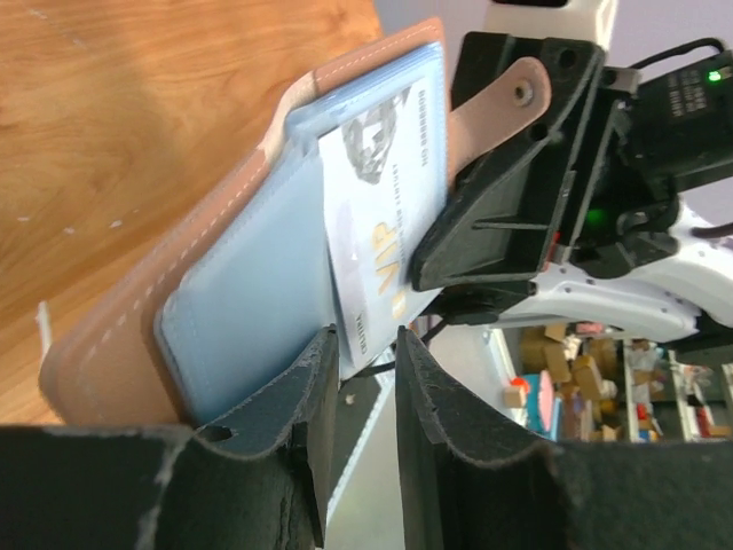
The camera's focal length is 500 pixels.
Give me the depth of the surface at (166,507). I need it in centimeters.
about 3.1 cm
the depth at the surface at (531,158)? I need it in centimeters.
about 19.4 cm
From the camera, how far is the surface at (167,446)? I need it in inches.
about 1.3 in
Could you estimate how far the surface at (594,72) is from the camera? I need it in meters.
about 0.197 m
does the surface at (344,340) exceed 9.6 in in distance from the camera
no
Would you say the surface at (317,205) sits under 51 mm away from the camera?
no
